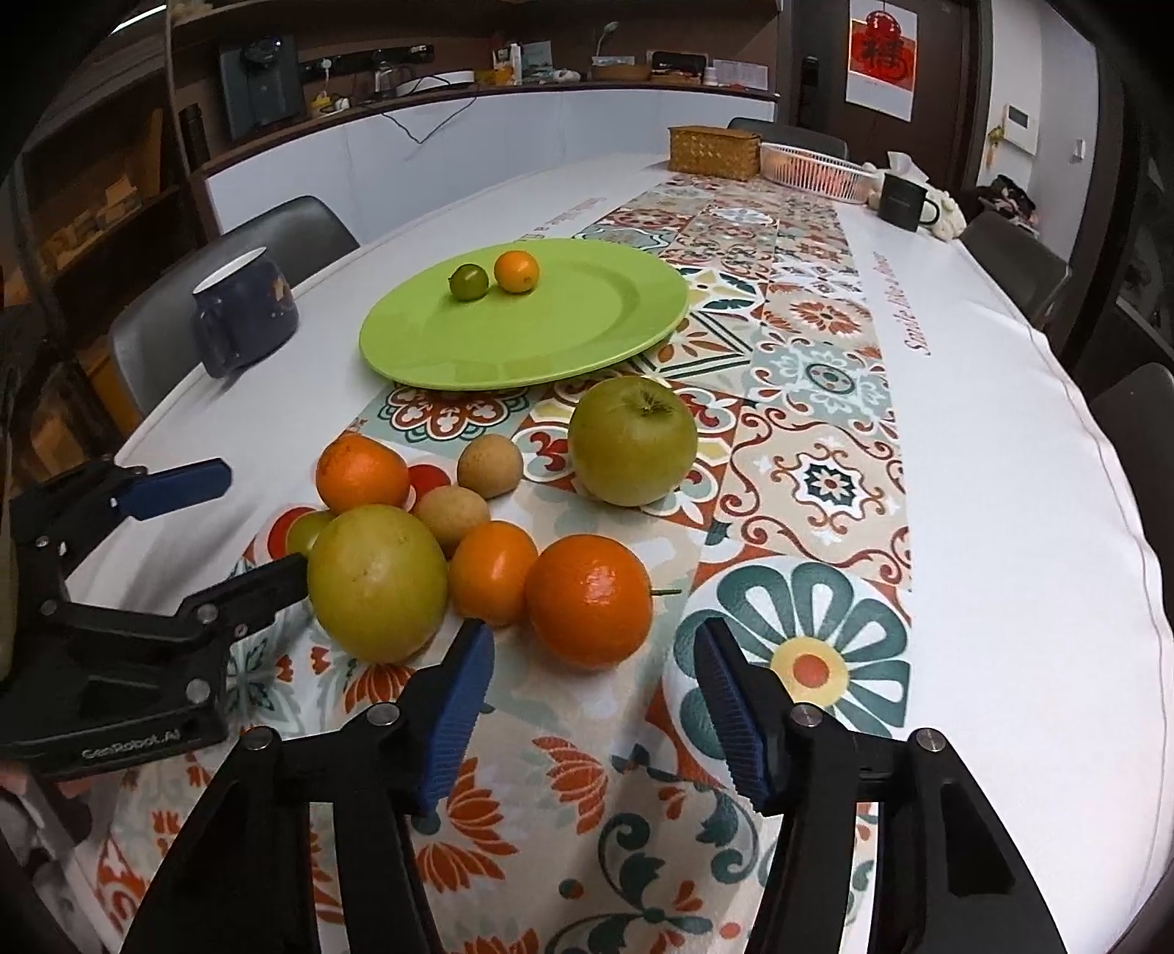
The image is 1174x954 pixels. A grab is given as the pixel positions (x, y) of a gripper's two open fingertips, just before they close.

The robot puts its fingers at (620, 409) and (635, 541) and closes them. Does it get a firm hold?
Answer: Yes

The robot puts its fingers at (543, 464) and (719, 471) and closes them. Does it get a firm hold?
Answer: Yes

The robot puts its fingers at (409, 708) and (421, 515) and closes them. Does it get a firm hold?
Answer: Yes

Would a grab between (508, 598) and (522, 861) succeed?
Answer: No

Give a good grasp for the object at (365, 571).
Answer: [[481, 511], [495, 671]]

